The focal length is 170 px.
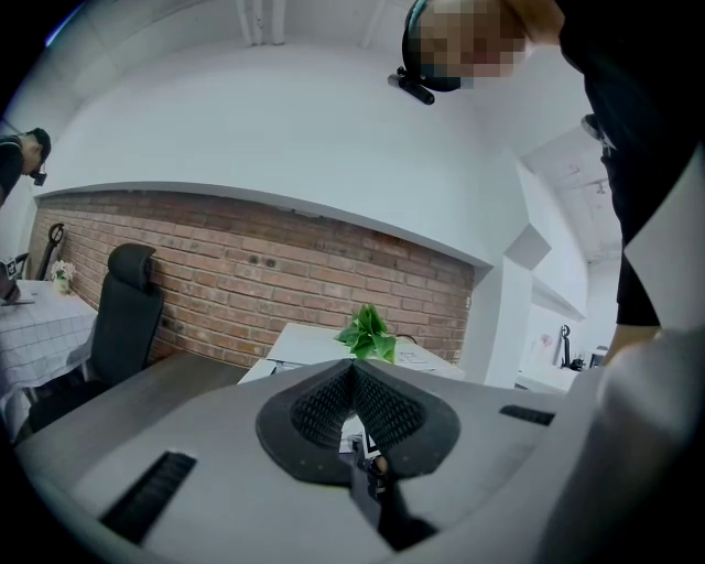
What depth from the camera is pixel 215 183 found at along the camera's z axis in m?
0.44

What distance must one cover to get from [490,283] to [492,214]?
409mm

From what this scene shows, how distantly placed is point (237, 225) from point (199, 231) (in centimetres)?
17.7

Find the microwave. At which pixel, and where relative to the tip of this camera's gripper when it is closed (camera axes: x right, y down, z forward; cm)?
(296, 346), offset (-12.8, 9.2, 22.7)

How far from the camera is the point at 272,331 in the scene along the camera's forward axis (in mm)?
591

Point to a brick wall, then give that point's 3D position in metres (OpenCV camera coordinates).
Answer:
(242,275), at (-0.423, -0.015, 0.577)

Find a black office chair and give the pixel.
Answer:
[122,313]

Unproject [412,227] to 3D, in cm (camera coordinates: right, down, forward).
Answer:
(23.6, -20.4, 61.0)

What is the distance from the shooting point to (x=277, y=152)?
1.631ft

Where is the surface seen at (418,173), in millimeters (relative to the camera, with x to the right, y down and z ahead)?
(293, -472, 635)

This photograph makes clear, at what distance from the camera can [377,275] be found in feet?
2.33

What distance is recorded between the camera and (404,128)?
0.64 meters

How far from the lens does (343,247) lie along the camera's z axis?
2.223 ft

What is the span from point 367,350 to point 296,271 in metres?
0.42

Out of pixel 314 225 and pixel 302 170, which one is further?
pixel 314 225

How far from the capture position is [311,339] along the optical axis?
39.7 centimetres

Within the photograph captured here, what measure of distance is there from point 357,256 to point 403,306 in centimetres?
31.2

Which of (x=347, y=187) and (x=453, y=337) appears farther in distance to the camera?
(x=453, y=337)

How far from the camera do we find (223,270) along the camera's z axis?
0.56 m

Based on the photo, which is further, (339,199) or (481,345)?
(481,345)
